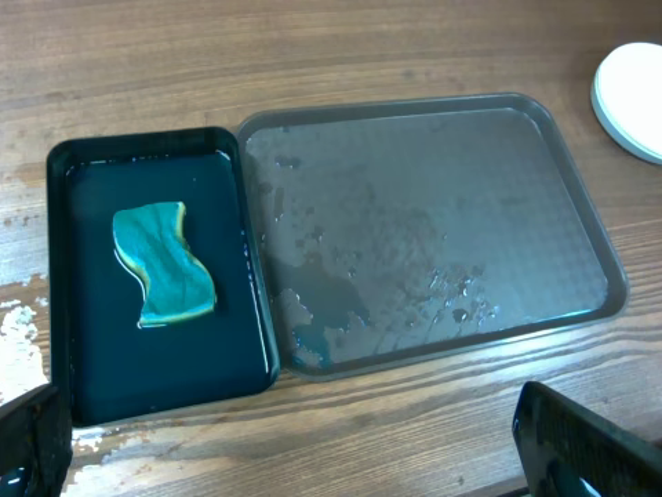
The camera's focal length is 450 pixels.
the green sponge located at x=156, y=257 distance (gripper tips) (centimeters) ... 34.2
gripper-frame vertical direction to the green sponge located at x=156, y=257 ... down
